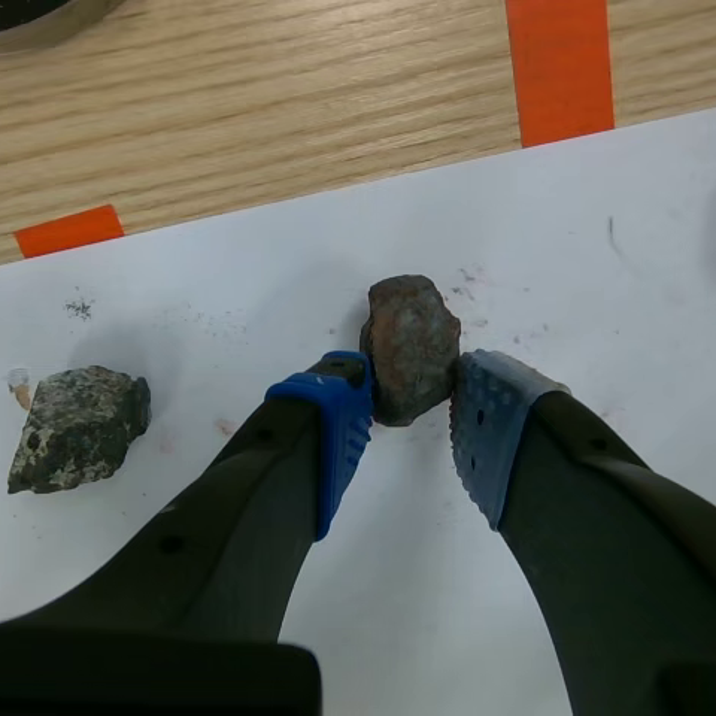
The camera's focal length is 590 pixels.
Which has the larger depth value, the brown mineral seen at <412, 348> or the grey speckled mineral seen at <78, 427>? brown mineral
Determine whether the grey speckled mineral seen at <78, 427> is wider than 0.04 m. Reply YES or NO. NO
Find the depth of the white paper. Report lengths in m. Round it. 0.13
